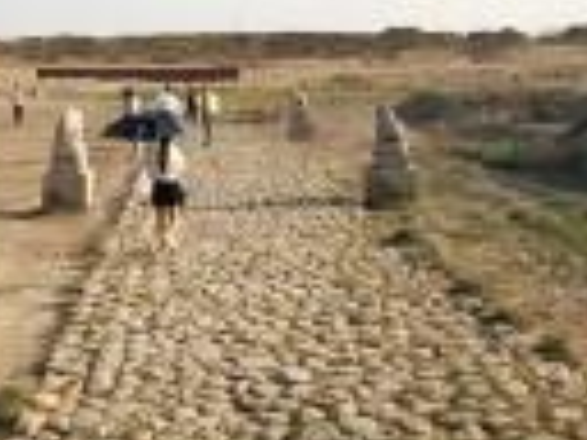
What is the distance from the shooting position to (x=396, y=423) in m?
9.04

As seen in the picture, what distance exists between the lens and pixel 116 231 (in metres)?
17.3

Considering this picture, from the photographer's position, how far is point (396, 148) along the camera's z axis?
19.4 meters

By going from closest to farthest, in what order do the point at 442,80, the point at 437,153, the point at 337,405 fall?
1. the point at 337,405
2. the point at 437,153
3. the point at 442,80

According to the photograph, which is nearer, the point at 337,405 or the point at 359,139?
the point at 337,405

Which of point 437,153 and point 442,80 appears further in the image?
point 442,80

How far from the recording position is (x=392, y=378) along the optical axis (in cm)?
1013

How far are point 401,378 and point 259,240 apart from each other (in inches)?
261

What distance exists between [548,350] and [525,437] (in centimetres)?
224

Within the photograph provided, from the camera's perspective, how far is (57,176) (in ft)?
63.5

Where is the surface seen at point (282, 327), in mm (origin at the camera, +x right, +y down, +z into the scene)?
(-99, 901, 11760)

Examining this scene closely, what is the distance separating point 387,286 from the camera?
13610 mm

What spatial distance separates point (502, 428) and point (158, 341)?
11.2ft

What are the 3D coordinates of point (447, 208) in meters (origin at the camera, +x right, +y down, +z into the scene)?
(2.19, -0.20, 19.55)

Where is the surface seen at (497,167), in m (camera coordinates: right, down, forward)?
(4.09, -1.10, 27.41)

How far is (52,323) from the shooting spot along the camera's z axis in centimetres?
1227

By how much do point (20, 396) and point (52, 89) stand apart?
4607 centimetres

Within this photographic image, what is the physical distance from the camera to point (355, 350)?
10942mm

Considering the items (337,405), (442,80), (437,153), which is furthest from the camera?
(442,80)

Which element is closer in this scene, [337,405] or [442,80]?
[337,405]

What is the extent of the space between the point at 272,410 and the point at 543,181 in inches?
656

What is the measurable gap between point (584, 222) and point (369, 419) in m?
10.6

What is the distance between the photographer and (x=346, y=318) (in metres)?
12.1
